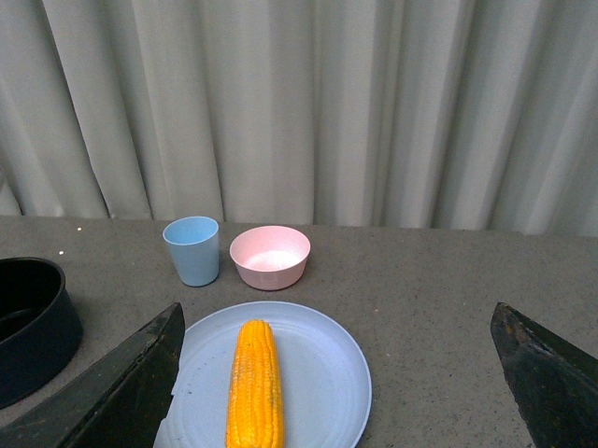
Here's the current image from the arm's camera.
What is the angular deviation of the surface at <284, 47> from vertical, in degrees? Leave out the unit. 1
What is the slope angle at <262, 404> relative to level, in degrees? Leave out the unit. 19
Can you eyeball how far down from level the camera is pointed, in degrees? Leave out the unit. 29
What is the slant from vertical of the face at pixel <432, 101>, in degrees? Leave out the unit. 3
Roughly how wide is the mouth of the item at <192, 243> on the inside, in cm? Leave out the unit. 7.2
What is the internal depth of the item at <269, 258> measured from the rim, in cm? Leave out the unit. 4.1
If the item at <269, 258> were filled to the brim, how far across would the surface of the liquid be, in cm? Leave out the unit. 11.3
